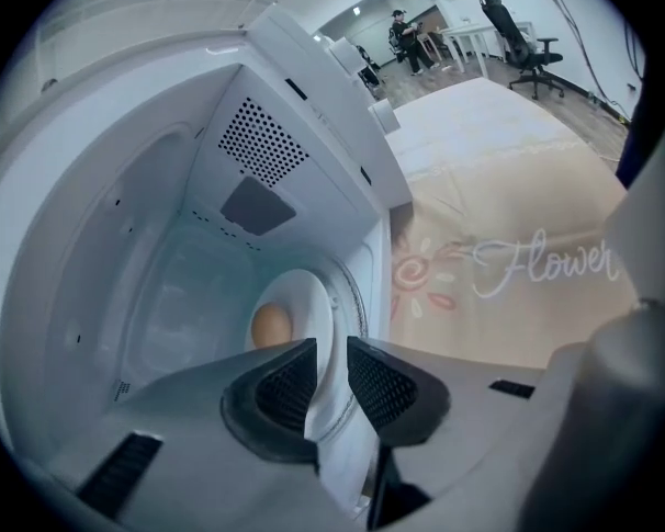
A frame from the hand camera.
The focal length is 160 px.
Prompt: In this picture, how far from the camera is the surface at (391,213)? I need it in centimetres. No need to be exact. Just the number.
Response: 22

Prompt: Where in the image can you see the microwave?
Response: (254,147)

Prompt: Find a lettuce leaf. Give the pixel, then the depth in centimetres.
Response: not in this picture

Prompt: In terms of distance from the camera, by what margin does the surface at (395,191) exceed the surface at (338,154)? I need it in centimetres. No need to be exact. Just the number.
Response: 6

